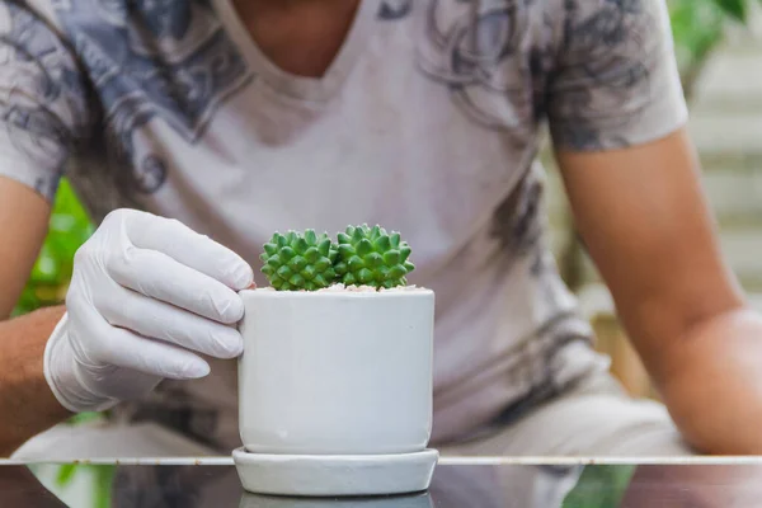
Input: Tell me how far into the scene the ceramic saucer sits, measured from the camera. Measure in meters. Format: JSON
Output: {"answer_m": 0.979}
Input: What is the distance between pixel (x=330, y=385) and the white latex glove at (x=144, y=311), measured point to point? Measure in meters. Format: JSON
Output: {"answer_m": 0.158}
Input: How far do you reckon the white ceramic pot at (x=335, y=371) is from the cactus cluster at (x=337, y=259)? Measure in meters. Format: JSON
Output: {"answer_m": 0.058}
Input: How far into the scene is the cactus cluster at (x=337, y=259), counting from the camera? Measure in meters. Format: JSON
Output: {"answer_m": 0.991}
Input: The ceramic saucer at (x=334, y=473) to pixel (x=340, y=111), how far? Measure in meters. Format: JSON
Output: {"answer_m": 0.560}
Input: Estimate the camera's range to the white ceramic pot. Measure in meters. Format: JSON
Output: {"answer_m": 0.977}
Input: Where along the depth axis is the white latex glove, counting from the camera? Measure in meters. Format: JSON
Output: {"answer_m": 1.089}
